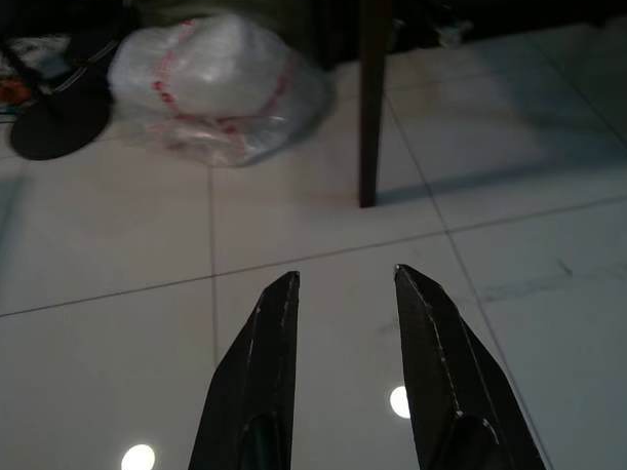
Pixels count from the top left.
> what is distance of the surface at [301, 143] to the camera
approximately 1.098 meters
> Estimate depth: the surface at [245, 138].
approximately 1.031 meters
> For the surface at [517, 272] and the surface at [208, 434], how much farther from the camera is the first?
approximately 0.786 meters
